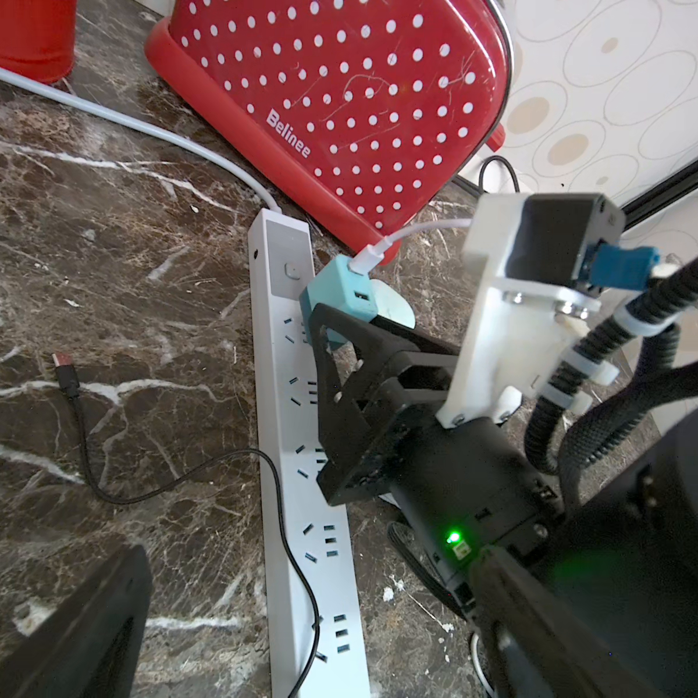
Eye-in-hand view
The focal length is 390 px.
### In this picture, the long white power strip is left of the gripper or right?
Left

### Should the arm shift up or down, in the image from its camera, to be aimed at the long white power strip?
Up

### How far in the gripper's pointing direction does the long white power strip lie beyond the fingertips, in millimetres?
232 millimetres

